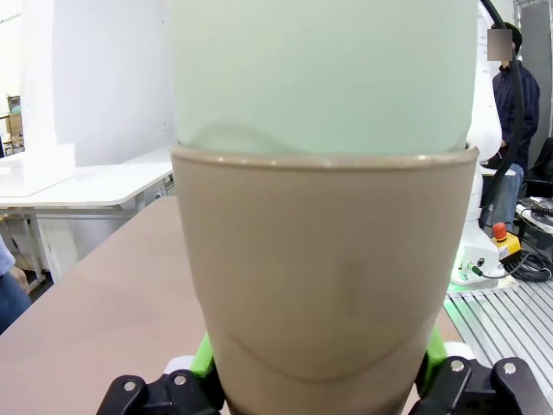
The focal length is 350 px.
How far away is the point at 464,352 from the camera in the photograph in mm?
95

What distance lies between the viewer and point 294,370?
7.7cm

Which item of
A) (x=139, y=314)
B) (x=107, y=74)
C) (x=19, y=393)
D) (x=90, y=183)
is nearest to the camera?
(x=19, y=393)

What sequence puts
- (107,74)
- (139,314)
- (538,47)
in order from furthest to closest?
(538,47) → (107,74) → (139,314)

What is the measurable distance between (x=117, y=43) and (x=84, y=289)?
2.29m

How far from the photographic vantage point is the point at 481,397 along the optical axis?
0.253 feet

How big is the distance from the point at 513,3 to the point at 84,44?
416.7 centimetres

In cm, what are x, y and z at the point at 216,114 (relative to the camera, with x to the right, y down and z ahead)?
(-1.2, -1.8, 6.6)

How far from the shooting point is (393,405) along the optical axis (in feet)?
0.29

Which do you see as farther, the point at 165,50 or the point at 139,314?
the point at 165,50

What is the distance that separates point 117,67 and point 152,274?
2.21 m

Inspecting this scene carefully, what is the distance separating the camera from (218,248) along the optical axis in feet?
0.24

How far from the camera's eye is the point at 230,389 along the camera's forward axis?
93mm

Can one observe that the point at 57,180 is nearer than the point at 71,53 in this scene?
Yes

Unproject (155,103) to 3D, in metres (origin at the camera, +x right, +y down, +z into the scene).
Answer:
(-1.087, -0.927, 2.928)

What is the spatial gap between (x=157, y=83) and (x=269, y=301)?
326.7 centimetres

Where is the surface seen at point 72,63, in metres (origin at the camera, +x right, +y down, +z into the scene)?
(-1.192, -0.845, 1.692)

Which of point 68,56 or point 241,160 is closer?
point 241,160

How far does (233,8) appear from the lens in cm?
5.6

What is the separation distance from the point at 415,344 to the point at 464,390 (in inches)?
0.86

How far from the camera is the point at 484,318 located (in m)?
0.61

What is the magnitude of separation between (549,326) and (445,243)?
74.3cm

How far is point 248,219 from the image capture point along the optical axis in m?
0.07
